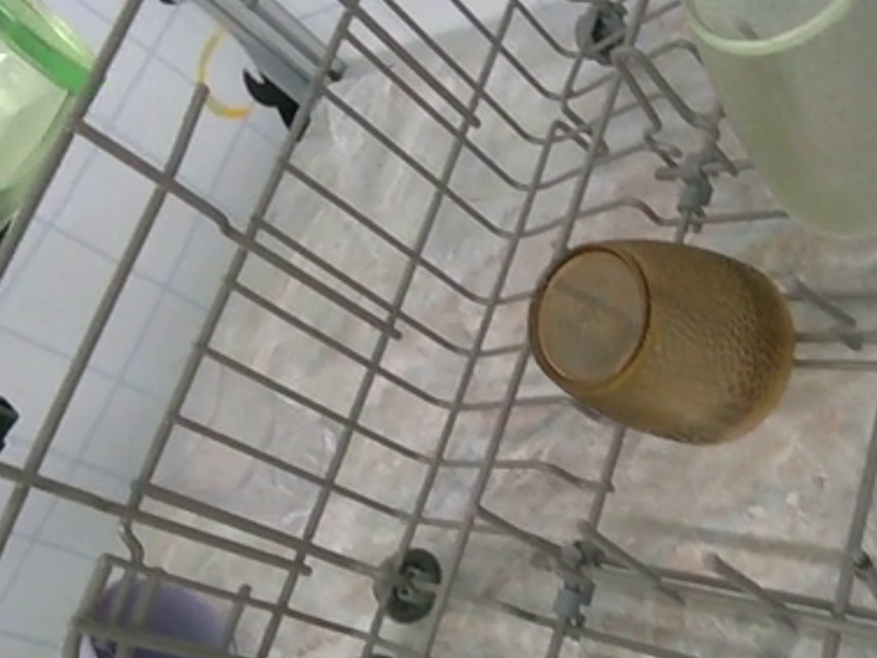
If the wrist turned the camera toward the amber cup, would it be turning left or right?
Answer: right
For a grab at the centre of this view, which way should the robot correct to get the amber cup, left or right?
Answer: right
